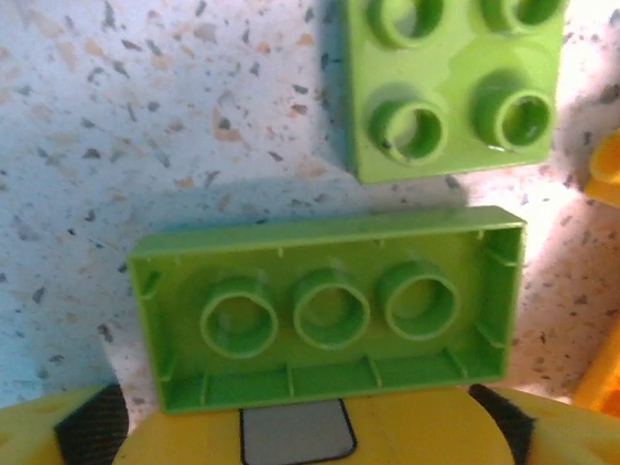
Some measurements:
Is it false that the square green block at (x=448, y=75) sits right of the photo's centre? No.
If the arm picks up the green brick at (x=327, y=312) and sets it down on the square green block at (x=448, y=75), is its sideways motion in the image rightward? Yes.
